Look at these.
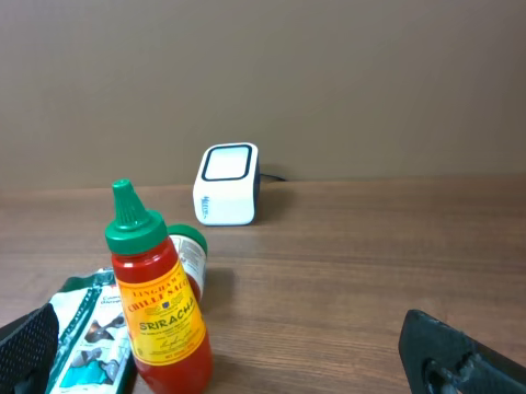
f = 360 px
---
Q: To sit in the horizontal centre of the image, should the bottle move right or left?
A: right
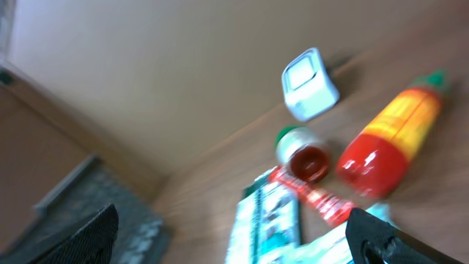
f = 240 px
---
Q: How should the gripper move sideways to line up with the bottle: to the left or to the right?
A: right
